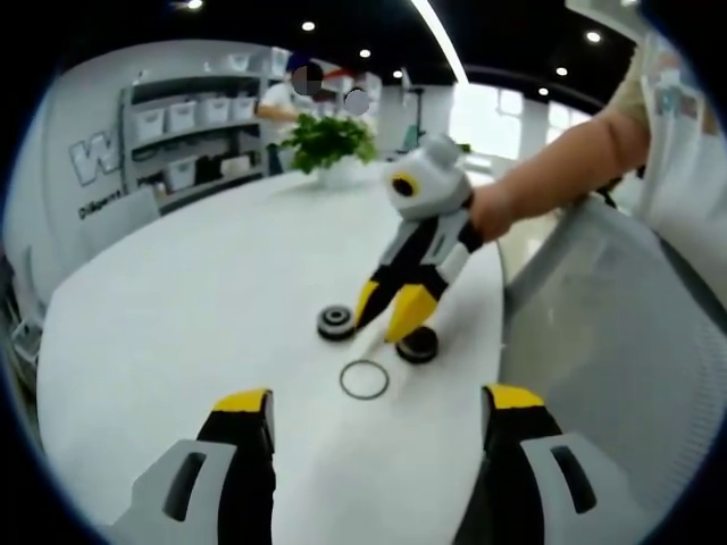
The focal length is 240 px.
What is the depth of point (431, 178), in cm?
19.4
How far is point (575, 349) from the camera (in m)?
0.180
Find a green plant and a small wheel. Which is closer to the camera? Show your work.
Green plant: pixel (324, 141), depth: about 72.0 cm
Small wheel: pixel (336, 328), depth: about 23.6 cm
Comparison: 23.6 < 72.0
Answer: small wheel
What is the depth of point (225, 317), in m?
0.265
